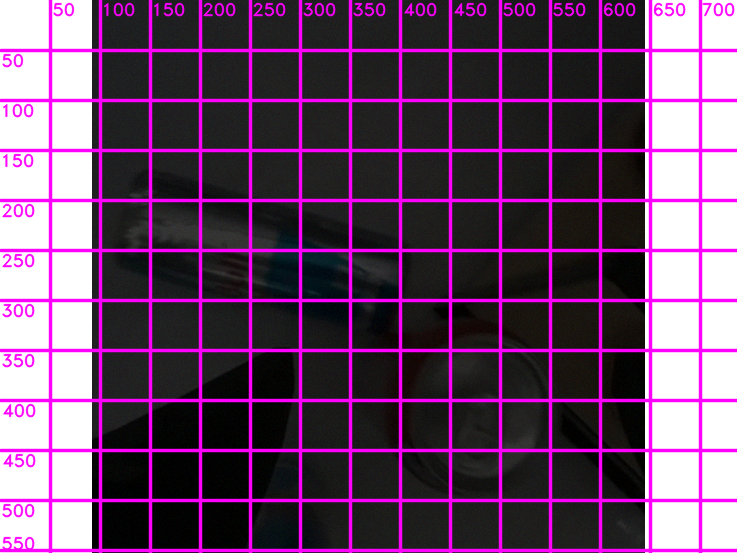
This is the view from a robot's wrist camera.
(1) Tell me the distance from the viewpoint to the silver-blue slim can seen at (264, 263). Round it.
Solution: About 23 cm
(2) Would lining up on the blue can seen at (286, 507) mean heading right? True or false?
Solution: False
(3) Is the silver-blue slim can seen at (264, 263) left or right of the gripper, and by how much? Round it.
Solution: 8 cm to the left
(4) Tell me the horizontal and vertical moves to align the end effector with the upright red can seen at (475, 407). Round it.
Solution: 2 cm to the right, then 5 cm down
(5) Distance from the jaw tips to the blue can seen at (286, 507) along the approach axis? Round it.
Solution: About 7 cm
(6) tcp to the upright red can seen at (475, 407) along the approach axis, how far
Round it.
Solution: About 6 cm
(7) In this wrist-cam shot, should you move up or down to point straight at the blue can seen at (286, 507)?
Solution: Down
